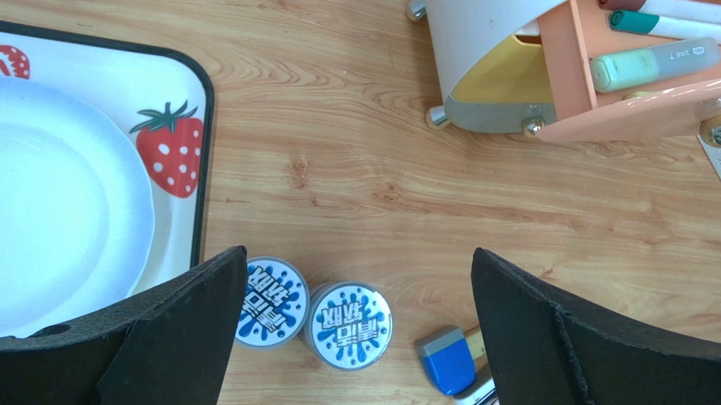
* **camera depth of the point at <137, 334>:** 7.6 centimetres
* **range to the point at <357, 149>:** 39.5 centimetres
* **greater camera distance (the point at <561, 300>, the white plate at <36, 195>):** The white plate at <36, 195>
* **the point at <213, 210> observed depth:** 34.5 centimetres
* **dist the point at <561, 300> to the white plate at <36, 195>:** 35.7 centimetres
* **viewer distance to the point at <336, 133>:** 39.2 centimetres
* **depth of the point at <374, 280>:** 37.2 centimetres
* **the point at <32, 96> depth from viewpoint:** 28.8 centimetres
